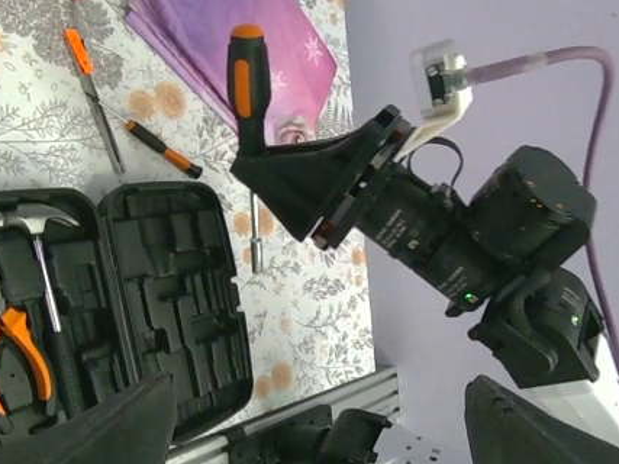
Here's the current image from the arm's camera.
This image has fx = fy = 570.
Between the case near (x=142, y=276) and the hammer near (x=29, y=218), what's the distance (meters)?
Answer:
0.118 meters.
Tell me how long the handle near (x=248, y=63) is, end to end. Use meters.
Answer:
0.085 meters.
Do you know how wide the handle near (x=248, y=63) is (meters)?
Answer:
0.029 meters.
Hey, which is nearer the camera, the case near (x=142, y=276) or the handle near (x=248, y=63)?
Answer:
The handle.
